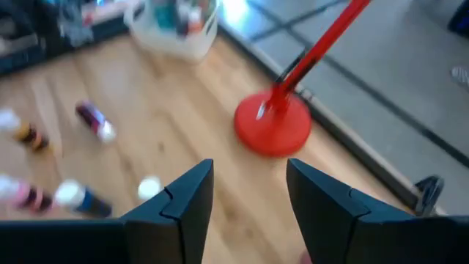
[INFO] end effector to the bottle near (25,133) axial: 263 millimeters
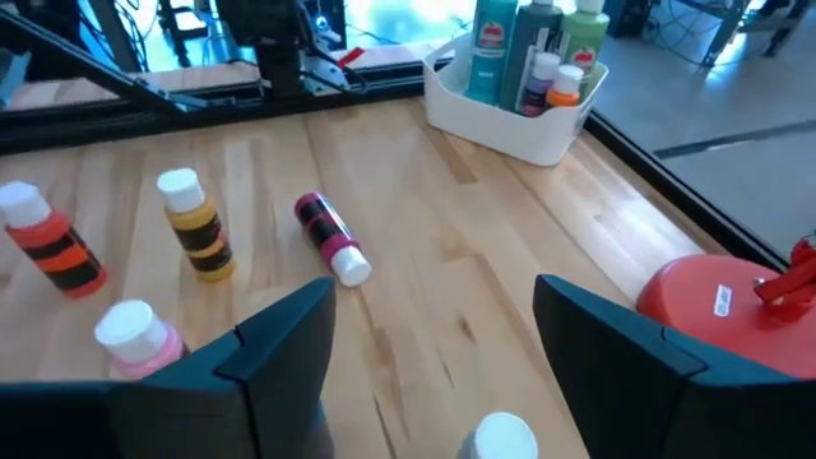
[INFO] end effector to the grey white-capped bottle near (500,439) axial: 37 millimeters
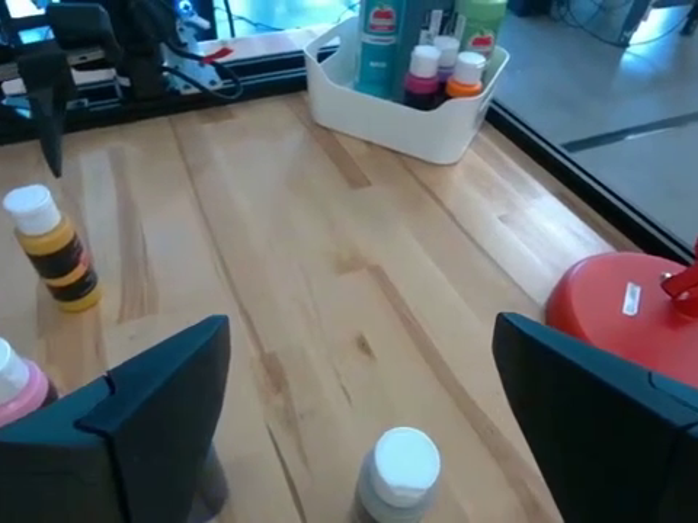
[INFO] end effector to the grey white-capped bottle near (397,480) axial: 46 millimeters
